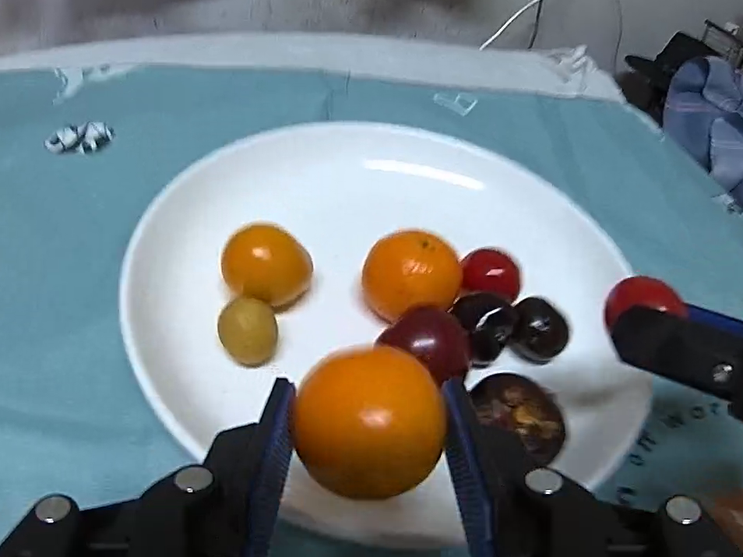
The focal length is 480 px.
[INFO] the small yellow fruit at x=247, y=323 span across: 25 mm
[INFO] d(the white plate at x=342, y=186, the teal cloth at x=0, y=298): 208 mm
